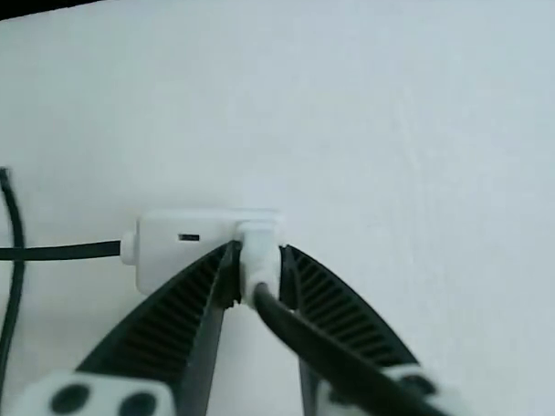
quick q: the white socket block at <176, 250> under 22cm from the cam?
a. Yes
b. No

a

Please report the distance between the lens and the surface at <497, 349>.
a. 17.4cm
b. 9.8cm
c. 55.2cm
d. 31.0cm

a

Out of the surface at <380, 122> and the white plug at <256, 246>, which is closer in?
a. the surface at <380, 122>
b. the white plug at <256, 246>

b

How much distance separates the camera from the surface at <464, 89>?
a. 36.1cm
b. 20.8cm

b

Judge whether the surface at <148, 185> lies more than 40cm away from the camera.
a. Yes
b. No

b

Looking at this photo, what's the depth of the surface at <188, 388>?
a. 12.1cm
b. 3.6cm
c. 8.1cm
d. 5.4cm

c

